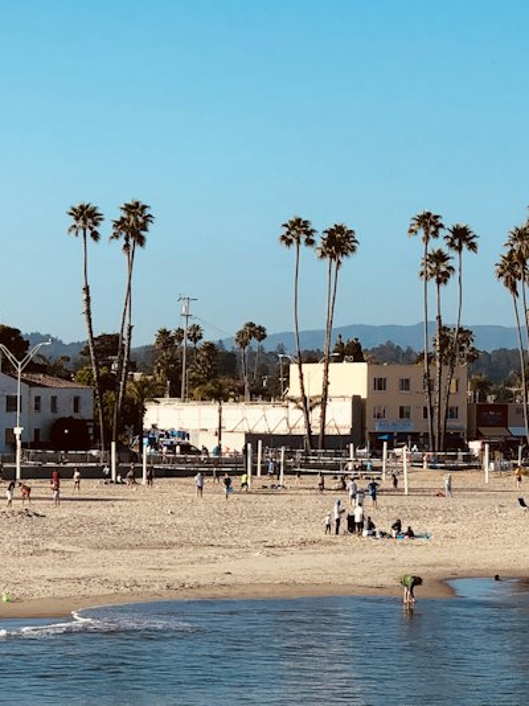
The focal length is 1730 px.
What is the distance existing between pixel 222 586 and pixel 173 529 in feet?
56.5

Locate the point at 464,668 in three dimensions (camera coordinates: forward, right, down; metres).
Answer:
(41.51, 4.82, 7.60)

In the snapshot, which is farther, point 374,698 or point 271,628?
point 271,628

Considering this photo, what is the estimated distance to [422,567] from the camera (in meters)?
62.4

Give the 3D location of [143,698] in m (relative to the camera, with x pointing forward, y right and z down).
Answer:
(37.11, -2.53, 7.32)

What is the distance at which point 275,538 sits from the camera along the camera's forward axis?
70496 mm

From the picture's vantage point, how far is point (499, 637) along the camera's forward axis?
46.7 meters

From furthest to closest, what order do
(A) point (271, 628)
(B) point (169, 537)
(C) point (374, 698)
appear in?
(B) point (169, 537), (A) point (271, 628), (C) point (374, 698)

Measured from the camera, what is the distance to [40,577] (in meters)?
58.0

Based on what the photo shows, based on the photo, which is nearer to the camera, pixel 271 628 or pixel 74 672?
pixel 74 672

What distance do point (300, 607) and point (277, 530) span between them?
68.3 ft

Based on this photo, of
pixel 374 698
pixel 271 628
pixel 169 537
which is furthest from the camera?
pixel 169 537

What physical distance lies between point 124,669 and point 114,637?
5414 millimetres

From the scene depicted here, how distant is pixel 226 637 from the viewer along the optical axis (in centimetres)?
4636

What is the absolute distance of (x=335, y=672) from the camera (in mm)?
40678

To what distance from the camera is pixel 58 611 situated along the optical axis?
51495mm

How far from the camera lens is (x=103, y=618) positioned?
50246mm

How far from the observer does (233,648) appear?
146 feet

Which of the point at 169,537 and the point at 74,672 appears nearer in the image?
the point at 74,672

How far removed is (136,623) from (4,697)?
1215 centimetres

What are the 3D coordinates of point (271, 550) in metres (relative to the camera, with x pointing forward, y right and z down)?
(66.18, 0.31, 7.55)

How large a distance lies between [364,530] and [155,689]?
34.5 metres

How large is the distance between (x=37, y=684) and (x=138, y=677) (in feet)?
7.60
